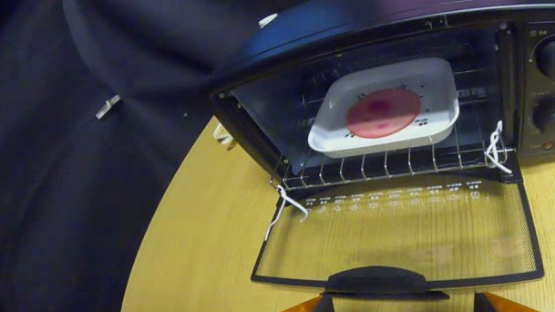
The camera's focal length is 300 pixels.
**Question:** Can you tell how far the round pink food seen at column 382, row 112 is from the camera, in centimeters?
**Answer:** Depth: 29.2cm.

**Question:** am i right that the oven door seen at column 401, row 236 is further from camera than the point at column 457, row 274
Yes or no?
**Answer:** yes

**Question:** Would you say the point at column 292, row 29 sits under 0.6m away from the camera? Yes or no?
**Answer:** yes

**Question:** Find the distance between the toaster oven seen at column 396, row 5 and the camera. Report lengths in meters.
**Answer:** About 0.202m.

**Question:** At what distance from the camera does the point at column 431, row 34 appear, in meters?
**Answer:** Depth: 0.169m.

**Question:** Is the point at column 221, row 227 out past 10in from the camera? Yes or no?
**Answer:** yes

